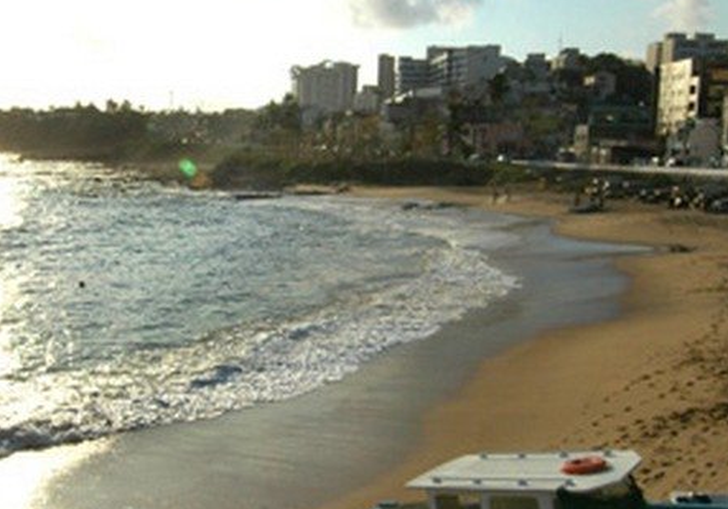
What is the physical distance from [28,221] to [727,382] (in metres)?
57.2

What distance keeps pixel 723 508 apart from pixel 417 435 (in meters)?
8.19

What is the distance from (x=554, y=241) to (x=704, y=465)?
38.8 meters

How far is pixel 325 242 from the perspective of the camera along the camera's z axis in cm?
5065

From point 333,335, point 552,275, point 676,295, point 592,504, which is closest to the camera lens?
point 592,504

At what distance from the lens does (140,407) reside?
19.0 m

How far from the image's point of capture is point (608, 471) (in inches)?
334

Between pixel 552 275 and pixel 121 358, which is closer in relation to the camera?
pixel 121 358

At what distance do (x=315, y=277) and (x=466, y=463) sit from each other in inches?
1117

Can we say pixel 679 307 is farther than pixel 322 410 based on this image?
Yes

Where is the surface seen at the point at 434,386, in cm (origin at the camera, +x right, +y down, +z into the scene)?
(147, 286, 2066)

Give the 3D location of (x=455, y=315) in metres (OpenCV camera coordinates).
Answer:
(2.73, 1.88, 29.33)

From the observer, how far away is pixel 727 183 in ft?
252

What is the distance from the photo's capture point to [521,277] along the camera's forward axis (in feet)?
125

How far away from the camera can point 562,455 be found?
9220 millimetres

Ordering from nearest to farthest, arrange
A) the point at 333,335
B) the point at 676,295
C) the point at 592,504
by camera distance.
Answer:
the point at 592,504 < the point at 333,335 < the point at 676,295

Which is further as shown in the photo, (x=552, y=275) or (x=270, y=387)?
(x=552, y=275)

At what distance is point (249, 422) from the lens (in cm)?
1803

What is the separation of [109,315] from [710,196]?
5335 centimetres

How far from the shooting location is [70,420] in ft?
58.4

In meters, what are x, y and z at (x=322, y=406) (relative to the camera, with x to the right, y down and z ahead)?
(-0.89, 3.09, 19.13)

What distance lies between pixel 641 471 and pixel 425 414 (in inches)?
216

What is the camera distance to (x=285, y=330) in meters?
26.6
